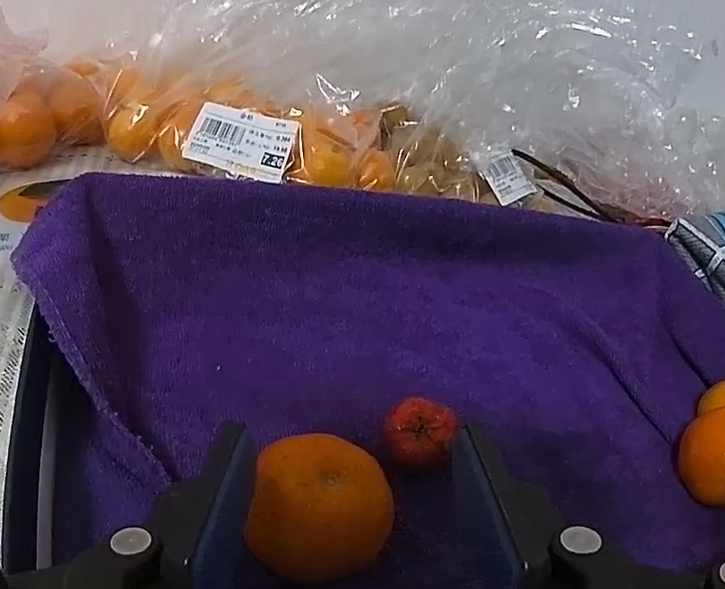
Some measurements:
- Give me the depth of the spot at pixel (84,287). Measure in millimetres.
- 156 mm
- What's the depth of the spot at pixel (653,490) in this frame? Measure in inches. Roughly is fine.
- 7 in
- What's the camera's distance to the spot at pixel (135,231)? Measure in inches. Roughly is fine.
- 8 in
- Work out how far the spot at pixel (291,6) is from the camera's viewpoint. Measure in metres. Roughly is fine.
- 0.31 m
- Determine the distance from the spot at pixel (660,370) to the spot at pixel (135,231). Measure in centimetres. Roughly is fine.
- 25 cm
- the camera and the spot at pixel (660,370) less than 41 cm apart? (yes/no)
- yes
